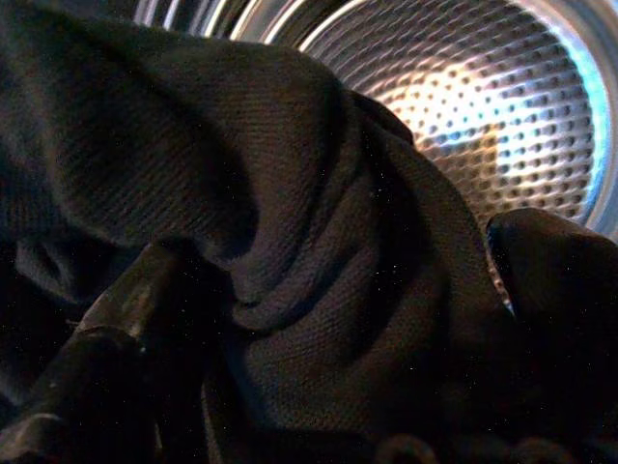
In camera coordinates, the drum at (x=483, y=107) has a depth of 0.353 m.
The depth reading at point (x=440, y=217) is 0.085 m.
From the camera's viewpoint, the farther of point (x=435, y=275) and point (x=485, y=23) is point (x=485, y=23).
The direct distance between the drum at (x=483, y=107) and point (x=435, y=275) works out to 0.325 m.
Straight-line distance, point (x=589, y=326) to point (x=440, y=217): 0.033 m.
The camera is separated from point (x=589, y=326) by 0.063 m.
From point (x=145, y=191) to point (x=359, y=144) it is 0.035 m.
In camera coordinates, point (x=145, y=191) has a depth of 0.061 m.
